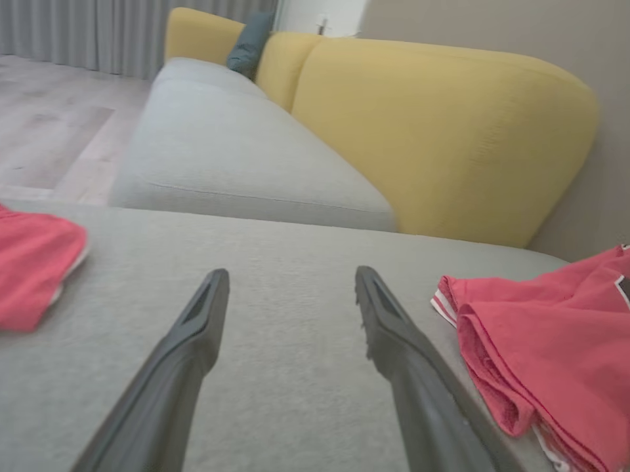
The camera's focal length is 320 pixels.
the yellow backrest located at <441, 130>–the garment located at <558, 341> distance - 53 centimetres.
the garment located at <558, 341> observed depth - 25 centimetres.
the yellow backrest located at <441, 130> depth estimate - 68 centimetres.
